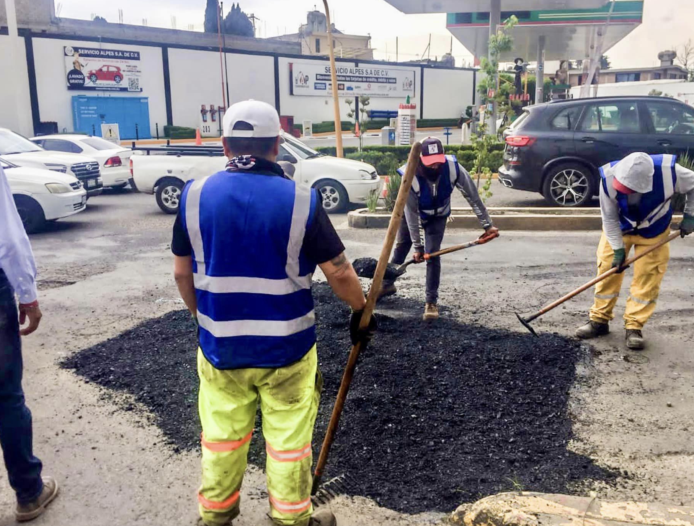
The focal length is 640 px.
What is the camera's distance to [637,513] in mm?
2516

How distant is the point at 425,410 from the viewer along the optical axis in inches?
156

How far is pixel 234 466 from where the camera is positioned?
8.47ft

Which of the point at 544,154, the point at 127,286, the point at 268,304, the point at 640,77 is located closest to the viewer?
the point at 268,304

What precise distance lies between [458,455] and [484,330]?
2.11m

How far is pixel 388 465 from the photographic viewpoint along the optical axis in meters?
3.39

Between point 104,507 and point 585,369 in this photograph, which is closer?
point 104,507

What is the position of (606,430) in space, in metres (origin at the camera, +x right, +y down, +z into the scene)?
(1.52, 0.98, 3.80)

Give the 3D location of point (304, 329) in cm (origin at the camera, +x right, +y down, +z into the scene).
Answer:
(-17, 27, 261)

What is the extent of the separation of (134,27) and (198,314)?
4447 cm

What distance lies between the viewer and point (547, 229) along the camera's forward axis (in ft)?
32.1

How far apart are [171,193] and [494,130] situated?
1801cm

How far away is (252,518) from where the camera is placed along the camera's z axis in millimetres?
2987

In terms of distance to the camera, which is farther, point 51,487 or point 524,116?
point 524,116

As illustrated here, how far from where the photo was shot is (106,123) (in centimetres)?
2489

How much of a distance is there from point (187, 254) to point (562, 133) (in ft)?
30.6

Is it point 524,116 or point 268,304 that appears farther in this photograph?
point 524,116

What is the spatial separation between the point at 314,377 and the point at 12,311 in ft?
4.44

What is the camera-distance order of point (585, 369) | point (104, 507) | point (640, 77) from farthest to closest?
point (640, 77), point (585, 369), point (104, 507)

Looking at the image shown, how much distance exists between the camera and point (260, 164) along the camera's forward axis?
2.49m

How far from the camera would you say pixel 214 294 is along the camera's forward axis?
8.30 ft

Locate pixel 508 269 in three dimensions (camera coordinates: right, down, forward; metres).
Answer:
(1.89, 0.07, 7.58)

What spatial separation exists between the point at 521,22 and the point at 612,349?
28.0 m
